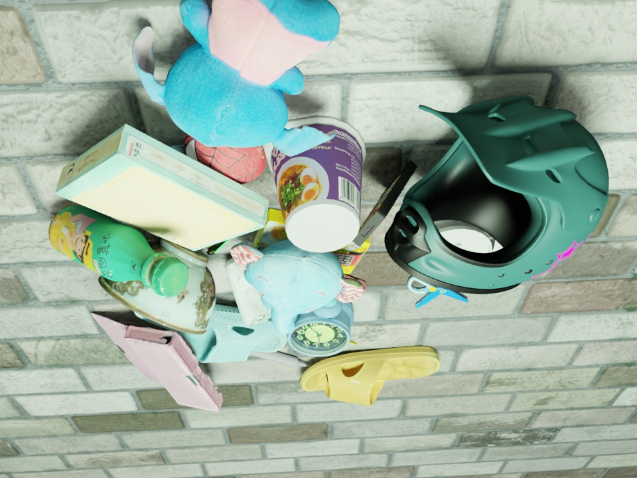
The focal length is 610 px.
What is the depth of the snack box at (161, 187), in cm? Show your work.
Edges: (81, 154), (262, 228)
Real size parallel to the image plane: about 22.3 cm
Size in the image = sqrt((262 - 81)^2 + (228 - 154)^2) = 196 px
Distance = focal length * real size / size in the image = 610 * 22.3 / 196 = 69.4 cm
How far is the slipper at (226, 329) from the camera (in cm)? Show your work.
Edges: (186, 342), (285, 336)
Real size parallel to the image plane: about 15.9 cm
Size in the image = sqrt((285 - 186)^2 + (342 - 336)^2) = 99 px
Distance = focal length * real size / size in the image = 610 * 15.9 / 99 = 98.0 cm
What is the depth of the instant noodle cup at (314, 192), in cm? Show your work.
Edges: (316, 116), (316, 252)
Real size parallel to the image plane: about 15.9 cm
Size in the image = 252 - 116 = 136 px
Distance = focal length * real size / size in the image = 610 * 15.9 / 136 = 71.3 cm
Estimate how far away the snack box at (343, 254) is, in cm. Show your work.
Edges: (257, 231), (357, 264)
Real size parallel to the image plane: about 14.9 cm
Size in the image = sqrt((357 - 257)^2 + (264 - 231)^2) = 105 px
Distance = focal length * real size / size in the image = 610 * 14.9 / 105 = 86.6 cm
